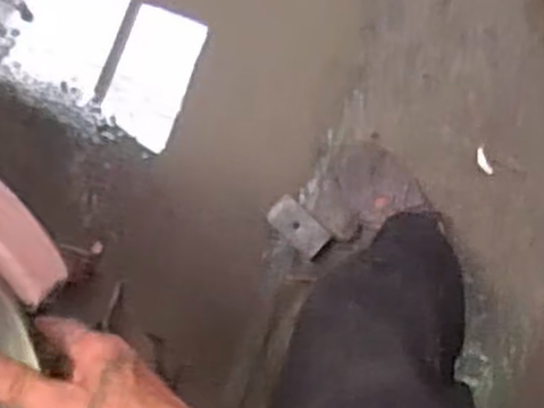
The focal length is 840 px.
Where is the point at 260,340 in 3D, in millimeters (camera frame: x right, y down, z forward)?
(-15, 200, 1239)

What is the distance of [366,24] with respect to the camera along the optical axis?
4.129ft

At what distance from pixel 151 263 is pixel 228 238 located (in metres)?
0.117

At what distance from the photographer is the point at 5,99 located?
127.6cm

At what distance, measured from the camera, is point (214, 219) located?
49.58 inches

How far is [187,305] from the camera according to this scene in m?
1.257

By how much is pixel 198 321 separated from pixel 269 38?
1.408 ft

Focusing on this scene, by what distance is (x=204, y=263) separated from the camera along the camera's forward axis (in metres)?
1.257

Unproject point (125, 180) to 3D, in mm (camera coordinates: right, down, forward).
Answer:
(-211, -34, 1269)

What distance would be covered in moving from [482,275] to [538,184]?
16.4 centimetres

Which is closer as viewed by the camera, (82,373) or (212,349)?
(82,373)

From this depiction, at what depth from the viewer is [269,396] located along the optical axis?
122.3 centimetres

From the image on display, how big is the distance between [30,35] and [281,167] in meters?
0.405

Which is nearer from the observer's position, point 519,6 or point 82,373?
point 82,373

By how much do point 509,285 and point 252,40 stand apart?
20.88 inches

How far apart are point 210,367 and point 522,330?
46.8 cm

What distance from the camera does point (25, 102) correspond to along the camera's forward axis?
127.1 centimetres

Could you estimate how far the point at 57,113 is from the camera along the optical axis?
126.8cm

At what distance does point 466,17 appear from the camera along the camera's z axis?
4.115ft

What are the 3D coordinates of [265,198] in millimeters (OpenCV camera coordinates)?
(-9, -8, 1251)
